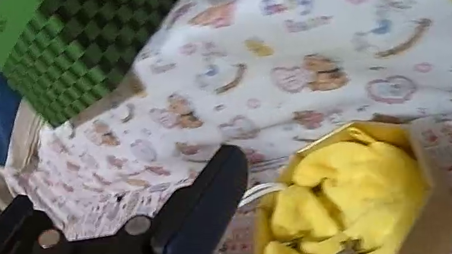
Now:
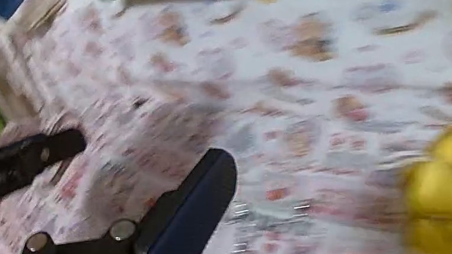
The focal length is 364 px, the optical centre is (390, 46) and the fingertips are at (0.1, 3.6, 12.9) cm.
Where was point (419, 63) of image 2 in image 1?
[263, 105]
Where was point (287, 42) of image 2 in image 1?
[171, 121]
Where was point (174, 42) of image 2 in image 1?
[112, 144]
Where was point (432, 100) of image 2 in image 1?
[297, 130]
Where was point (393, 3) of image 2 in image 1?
[213, 67]
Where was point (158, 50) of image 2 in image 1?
[107, 153]
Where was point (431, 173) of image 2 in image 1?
[280, 201]
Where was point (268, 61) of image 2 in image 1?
[170, 138]
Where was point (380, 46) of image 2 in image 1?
[227, 102]
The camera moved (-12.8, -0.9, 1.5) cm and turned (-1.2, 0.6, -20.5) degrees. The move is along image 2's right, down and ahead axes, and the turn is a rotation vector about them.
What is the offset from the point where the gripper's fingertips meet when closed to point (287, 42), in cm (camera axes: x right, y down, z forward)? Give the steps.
Match in image 1: (171, 121)
Lens distortion: too large to triangulate
Depth ≈ 25.2 cm
Right of the camera ≈ -7.3 cm
Down from the camera ≈ -0.3 cm
From the fingertips = (right, down, depth) - fingertips = (-7.3, -0.3, 25.2) - (0.1, 3.6, 12.9) = (-7.4, -3.9, 12.3) cm
Would closing now pinch that exact spot? no
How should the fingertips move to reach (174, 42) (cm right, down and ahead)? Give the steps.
Match in image 1: (112, 144)
Lens distortion: too large to triangulate
Depth ≈ 27.6 cm
Right of the camera ≈ -18.7 cm
Down from the camera ≈ -0.4 cm
From the fingertips = (right, down, depth) - fingertips = (-18.7, -0.4, 27.6) - (0.1, 3.6, 12.9) = (-18.8, -4.0, 14.7) cm
Would closing now pinch that exact spot? no
